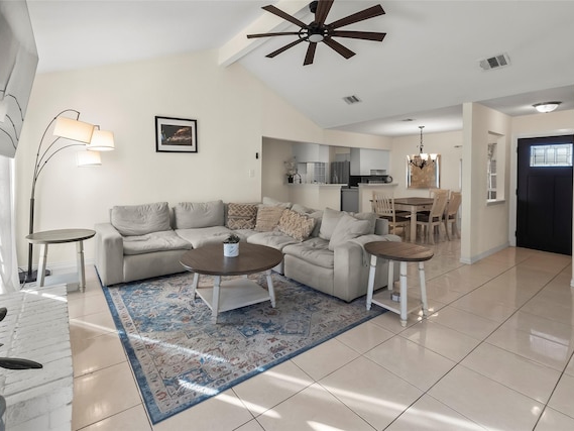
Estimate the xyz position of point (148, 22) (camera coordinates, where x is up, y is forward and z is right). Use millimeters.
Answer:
(2042, 3372, -1461)

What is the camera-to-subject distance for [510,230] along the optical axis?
5396 mm

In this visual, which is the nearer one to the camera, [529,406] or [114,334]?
[529,406]

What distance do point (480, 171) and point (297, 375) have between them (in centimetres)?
407

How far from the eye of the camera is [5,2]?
124cm

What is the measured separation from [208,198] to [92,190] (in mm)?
1598

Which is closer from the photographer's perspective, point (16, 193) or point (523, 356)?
point (523, 356)

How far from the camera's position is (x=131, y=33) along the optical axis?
11.5 ft

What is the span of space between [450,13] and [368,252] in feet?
8.00

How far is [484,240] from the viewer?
470cm

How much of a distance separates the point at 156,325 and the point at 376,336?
68.7 inches

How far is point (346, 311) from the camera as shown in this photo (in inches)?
110

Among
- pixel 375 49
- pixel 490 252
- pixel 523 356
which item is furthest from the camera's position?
pixel 490 252

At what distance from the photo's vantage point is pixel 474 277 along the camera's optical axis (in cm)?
377

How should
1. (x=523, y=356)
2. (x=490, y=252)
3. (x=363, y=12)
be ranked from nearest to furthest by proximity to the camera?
(x=523, y=356), (x=363, y=12), (x=490, y=252)

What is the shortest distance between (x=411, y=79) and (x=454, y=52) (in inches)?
29.1

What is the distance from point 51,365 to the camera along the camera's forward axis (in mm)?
1515

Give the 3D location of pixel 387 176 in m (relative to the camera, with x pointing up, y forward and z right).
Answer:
(1.08, 8.51, 2.76)

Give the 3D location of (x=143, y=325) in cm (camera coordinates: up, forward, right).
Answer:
(-89, 257, -115)

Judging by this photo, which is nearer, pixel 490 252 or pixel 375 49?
pixel 375 49

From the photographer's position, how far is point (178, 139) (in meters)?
4.81

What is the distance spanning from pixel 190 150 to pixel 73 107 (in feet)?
5.03

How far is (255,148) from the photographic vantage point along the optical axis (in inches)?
222
